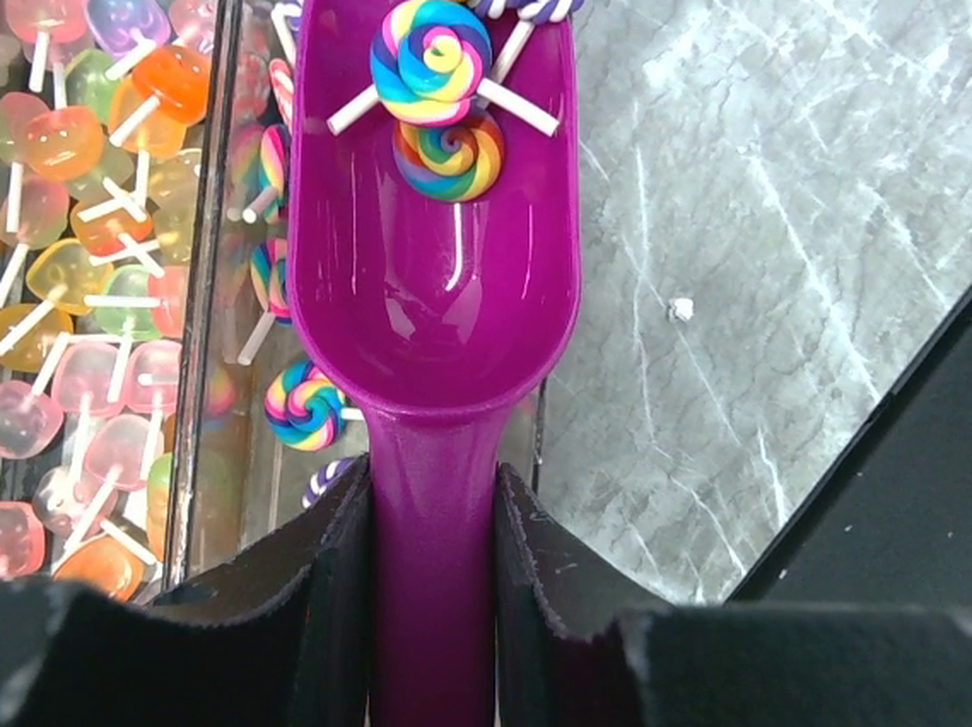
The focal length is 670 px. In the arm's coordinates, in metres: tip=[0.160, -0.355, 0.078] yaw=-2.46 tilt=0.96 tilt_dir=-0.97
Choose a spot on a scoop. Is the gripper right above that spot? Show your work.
Scoop: at (433, 306)
Spot straight below the gripper: (440, 474)
Gap right in the picture ~ -0.002 m
Gap up in the picture ~ 0.037 m
Picture right, in the arm's axes = (cos(yaw), sin(yaw)) = (cos(-2.46), sin(-2.46)) = (-0.777, -0.630)
Picture up, in the arm's axes = (-sin(yaw), cos(yaw)) = (0.630, -0.777)
Move = gap right * picture right + gap up * picture up = -0.002 * (-0.777, -0.630) + 0.037 * (0.630, -0.777) = (0.025, -0.027) m
New position = tip + move = (0.160, -0.355) + (0.025, -0.027) = (0.185, -0.382) m
Distance to move = sqrt(0.025**2 + (-0.027)**2) = 0.037 m
Lined up (within 0.02 m)? 0.037 >= 0.02, so no
